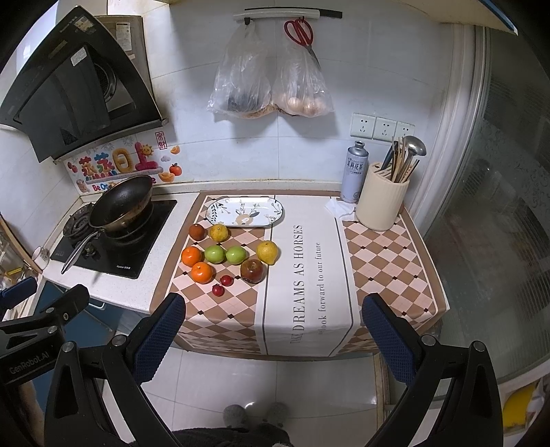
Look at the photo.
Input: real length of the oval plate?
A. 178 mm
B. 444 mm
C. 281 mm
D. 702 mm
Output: C. 281 mm
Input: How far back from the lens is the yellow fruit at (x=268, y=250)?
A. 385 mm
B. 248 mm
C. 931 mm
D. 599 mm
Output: D. 599 mm
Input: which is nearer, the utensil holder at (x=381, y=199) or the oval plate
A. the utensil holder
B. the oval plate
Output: A. the utensil holder
